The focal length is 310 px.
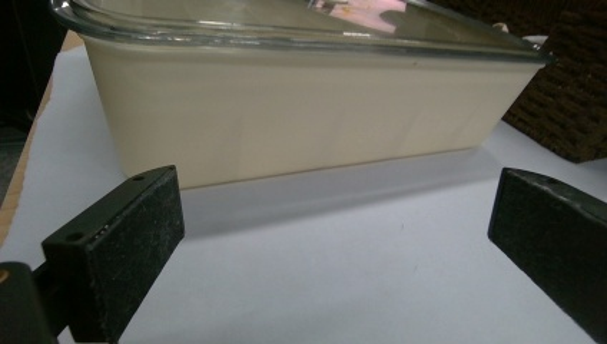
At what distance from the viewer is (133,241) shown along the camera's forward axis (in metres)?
0.067

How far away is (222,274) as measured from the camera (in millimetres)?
134

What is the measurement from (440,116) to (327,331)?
0.513ft

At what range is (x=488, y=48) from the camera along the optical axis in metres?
0.189

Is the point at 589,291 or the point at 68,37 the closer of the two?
the point at 589,291

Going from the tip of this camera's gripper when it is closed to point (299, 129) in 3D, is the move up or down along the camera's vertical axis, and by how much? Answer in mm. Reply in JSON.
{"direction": "up", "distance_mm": 24}

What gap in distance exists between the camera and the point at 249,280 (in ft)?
0.440

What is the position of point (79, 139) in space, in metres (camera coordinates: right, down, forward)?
(-0.133, -0.019, 0.184)

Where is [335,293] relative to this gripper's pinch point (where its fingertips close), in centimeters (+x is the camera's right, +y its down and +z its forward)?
(0.5, 5.1, 2.5)

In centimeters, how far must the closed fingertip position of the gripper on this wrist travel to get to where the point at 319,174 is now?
8.6

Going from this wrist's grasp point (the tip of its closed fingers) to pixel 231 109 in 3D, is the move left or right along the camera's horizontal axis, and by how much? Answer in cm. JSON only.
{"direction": "left", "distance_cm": 4.2}

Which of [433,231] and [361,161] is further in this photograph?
[361,161]

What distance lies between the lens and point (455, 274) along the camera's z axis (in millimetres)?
158

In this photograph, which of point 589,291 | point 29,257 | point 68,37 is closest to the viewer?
point 589,291

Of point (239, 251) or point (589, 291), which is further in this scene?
point (239, 251)

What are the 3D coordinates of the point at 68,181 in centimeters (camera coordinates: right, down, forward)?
(-12.0, 0.5, 15.8)

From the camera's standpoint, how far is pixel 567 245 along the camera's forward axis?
0.068 metres

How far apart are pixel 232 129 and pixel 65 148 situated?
0.106 meters

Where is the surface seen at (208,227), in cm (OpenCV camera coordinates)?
(-4.6, 2.7, 15.1)

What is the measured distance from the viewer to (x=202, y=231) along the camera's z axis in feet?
0.488

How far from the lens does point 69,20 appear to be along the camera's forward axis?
0.343 ft

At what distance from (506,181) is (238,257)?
0.109 m

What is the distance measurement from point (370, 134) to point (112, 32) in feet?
0.455

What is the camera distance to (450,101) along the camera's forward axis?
20.1cm

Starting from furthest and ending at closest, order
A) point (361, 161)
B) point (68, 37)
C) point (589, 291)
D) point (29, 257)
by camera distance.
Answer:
1. point (68, 37)
2. point (361, 161)
3. point (29, 257)
4. point (589, 291)

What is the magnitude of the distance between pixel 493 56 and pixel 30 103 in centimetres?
140.6

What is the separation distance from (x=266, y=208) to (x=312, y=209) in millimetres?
26
